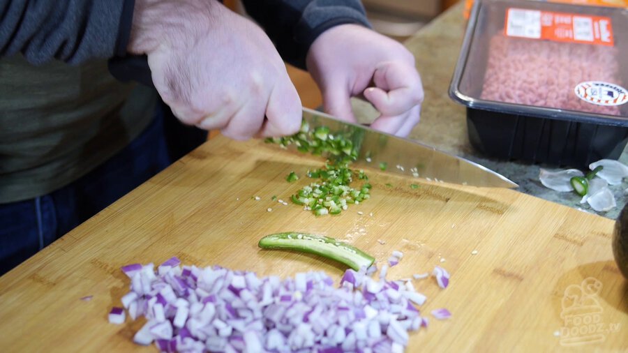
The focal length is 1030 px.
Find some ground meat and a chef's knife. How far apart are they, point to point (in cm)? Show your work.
Ground meat: pixel (548, 72), depth: about 95.3 cm
Chef's knife: pixel (407, 154), depth: about 90.5 cm
Difference across the image: about 15.5 cm
Depth difference = 95.3 - 90.5 = 4.8 cm
Distance = sqrt(difference across the image^2 + depth difference^2) = sqrt(15.5^2 + 4.8^2) = 16.2 cm
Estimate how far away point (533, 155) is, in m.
0.94
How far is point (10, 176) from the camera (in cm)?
94.1
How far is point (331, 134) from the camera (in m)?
0.91
